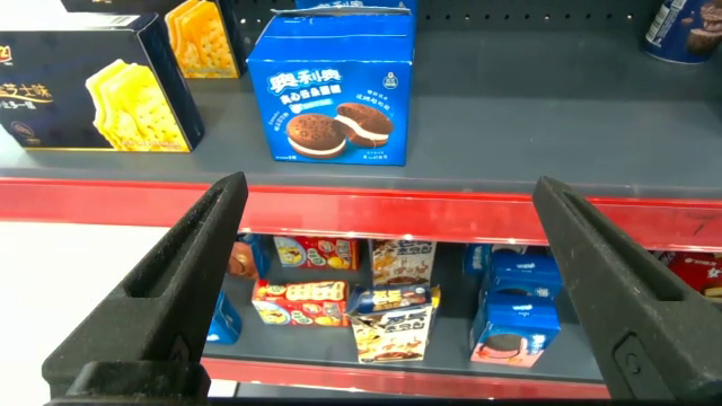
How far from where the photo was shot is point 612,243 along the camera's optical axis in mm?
94

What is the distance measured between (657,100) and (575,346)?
1.333 feet

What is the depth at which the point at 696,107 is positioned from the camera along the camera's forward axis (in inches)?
13.03

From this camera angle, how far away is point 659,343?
70mm

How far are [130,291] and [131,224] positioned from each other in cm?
24.1

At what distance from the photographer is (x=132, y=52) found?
0.240 metres

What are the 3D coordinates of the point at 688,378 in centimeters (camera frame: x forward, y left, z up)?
(6.4, -5.7, -3.0)

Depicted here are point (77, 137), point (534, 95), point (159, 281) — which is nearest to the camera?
point (159, 281)

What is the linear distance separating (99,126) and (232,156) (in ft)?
0.336

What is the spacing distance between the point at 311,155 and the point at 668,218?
0.251 meters

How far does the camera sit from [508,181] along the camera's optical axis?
26.3 centimetres

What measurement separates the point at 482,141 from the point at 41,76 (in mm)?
323

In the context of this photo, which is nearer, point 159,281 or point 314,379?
point 159,281

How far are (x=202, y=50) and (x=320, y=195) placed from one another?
0.702 ft

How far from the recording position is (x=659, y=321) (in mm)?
71

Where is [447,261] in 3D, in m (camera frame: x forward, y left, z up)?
(0.682, -0.161, -0.098)

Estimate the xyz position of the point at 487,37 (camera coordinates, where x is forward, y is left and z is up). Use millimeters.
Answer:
(427, -149, 198)

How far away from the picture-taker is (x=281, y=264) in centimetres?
69.1

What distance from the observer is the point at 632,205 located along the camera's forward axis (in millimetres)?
246

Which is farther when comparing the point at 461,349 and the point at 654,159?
the point at 461,349

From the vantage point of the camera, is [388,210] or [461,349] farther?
[461,349]

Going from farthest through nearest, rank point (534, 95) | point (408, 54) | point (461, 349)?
point (461, 349), point (534, 95), point (408, 54)

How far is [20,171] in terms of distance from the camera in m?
0.271
